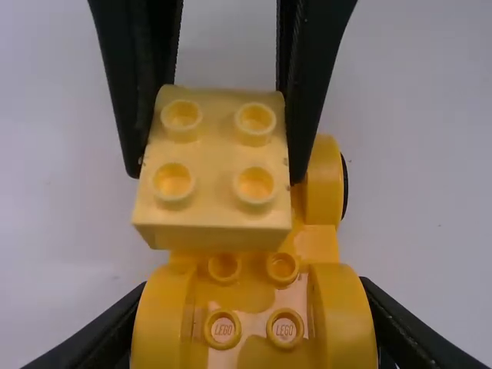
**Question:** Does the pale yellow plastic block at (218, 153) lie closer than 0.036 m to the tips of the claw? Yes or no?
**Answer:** no

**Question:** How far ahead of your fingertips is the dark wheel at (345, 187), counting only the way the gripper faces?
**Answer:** 22 mm

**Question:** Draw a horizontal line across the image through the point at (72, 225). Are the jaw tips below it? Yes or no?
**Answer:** yes

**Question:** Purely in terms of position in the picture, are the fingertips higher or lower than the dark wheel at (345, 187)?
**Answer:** lower

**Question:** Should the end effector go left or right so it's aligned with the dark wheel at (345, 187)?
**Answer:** right

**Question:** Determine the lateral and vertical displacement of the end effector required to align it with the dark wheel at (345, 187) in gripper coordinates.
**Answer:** right by 31 mm; up by 28 mm

